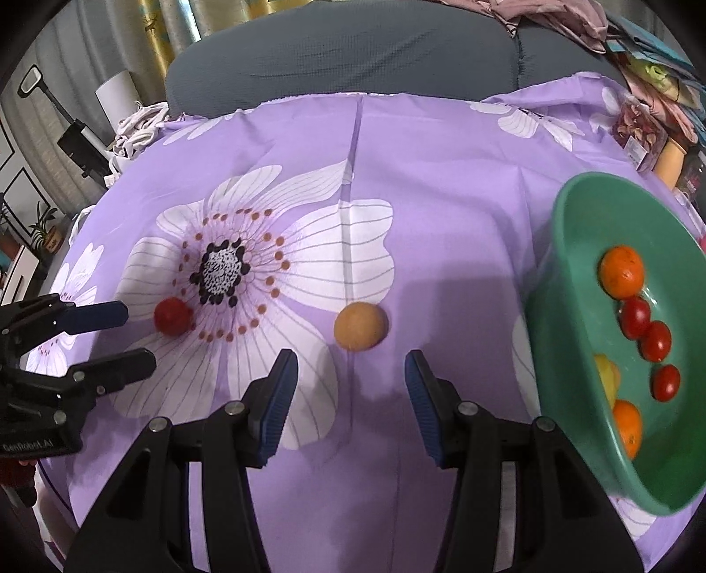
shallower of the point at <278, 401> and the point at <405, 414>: the point at <278, 401>
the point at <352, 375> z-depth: 14.0 centimeters
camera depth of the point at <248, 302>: 16.6 centimeters
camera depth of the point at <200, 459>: 6.2 centimeters
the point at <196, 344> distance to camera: 16.0 centimeters
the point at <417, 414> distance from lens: 9.4 centimeters
